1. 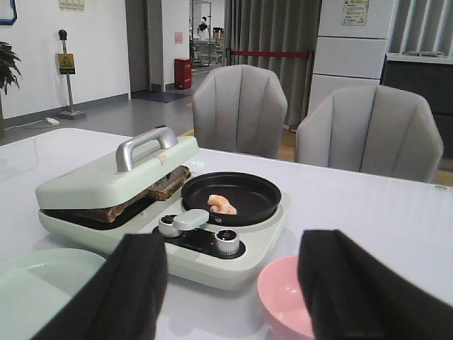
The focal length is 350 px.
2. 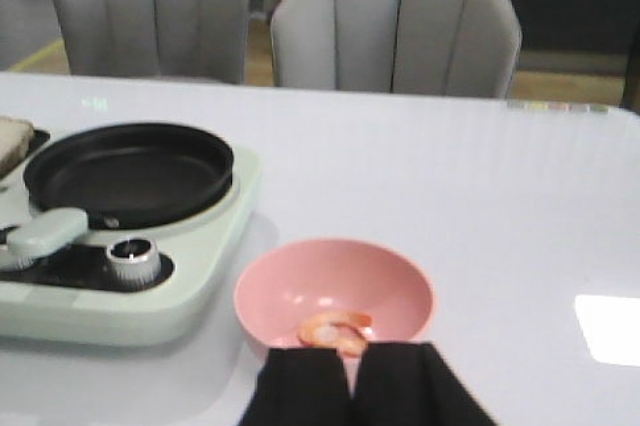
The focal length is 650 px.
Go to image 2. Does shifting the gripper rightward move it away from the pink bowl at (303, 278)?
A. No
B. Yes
B
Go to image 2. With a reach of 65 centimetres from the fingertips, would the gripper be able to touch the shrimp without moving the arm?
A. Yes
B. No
A
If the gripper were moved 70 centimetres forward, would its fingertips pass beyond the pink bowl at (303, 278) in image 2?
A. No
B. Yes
B
